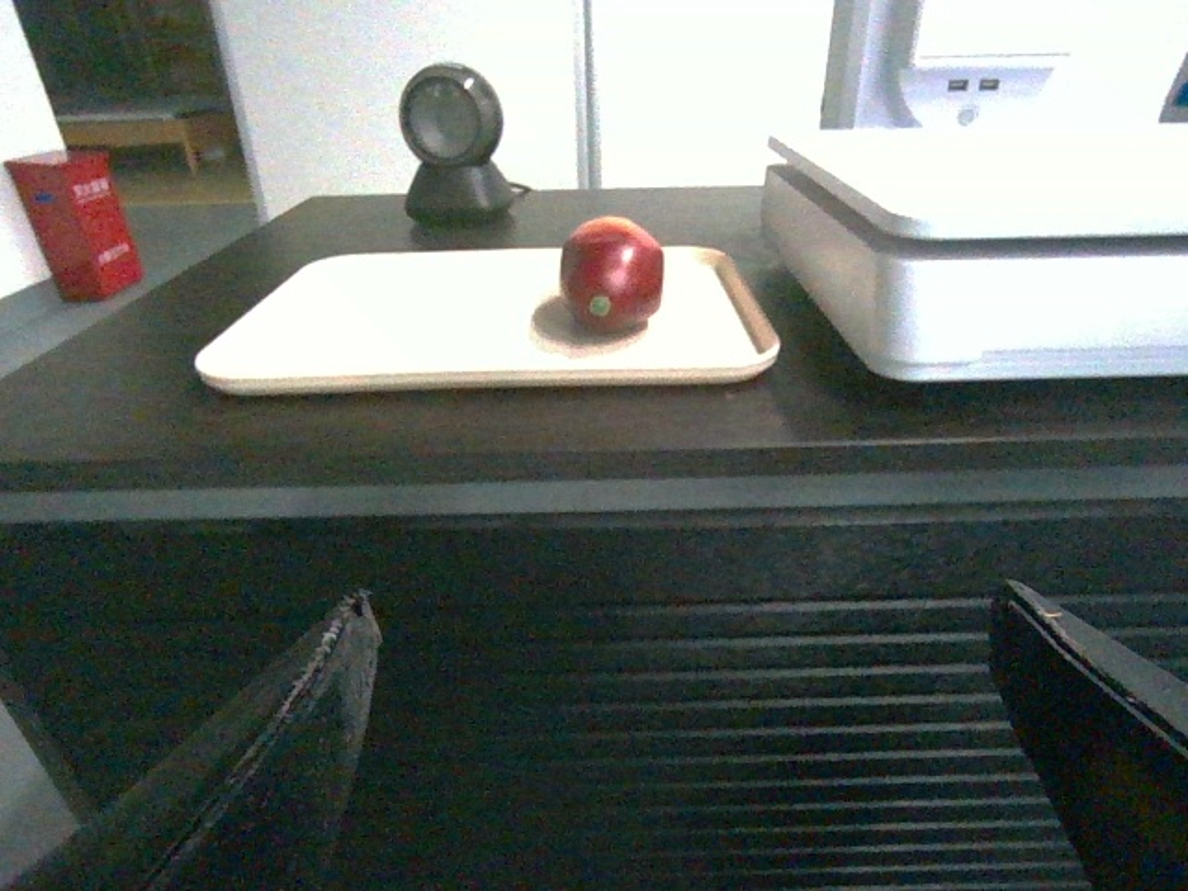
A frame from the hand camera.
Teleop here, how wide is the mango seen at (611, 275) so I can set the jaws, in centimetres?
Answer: My estimate is 5.7 cm.
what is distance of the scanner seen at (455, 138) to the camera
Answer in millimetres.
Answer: Estimated at 679 mm.
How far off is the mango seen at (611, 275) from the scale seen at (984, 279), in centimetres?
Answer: roughly 18.1 cm
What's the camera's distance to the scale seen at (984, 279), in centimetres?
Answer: Depth: 30.8 cm.
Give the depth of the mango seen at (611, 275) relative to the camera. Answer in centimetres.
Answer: 39.9 cm from the camera.
